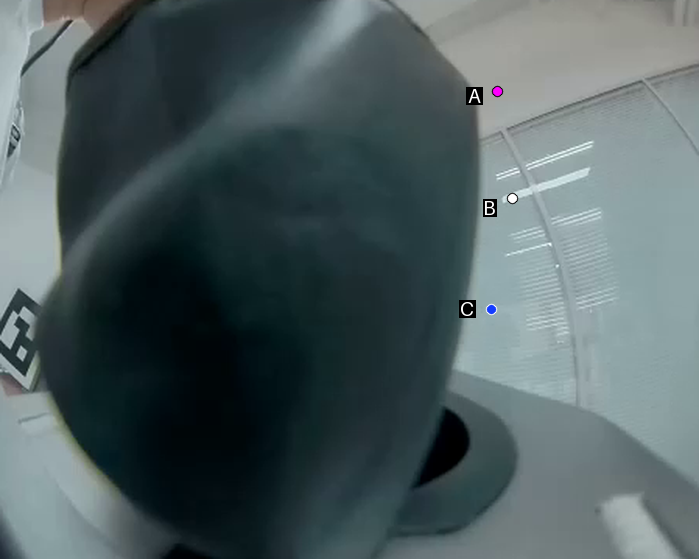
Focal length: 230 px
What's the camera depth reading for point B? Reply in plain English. The scene depth at point B is 1.31 metres.
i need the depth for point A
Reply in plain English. The distance from the camera to point A is 1.38 metres.
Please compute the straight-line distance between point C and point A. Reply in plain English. Going straight from point C to point A covers 1.67 metres.
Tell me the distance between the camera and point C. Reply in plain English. From where the picture was taken, point C is about 1.32 metres away.
